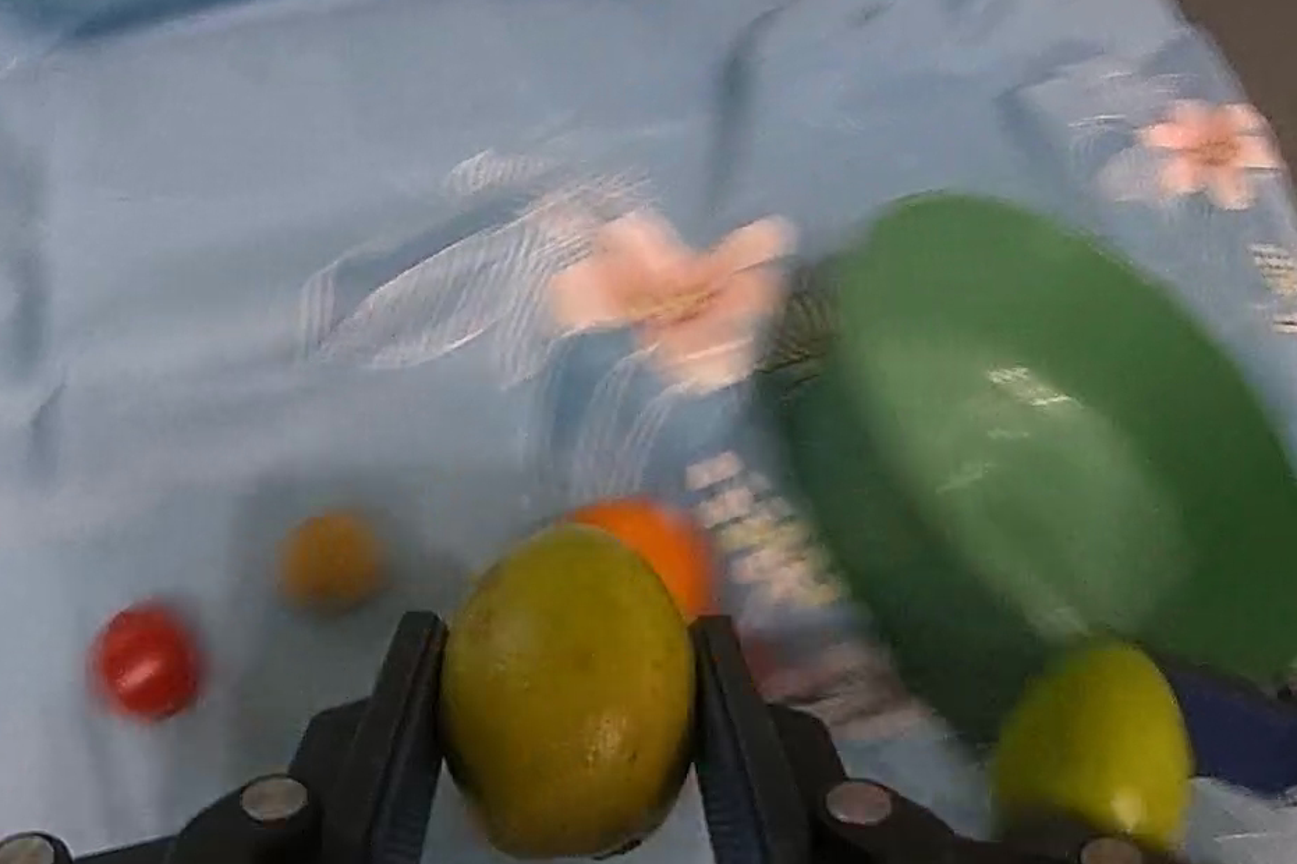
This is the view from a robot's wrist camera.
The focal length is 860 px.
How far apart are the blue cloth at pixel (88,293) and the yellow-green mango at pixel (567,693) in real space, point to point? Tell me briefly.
About 23.8 centimetres.
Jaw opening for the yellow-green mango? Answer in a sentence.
It's about 3.3 centimetres across.
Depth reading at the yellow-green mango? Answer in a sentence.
It's about 9.9 centimetres away.
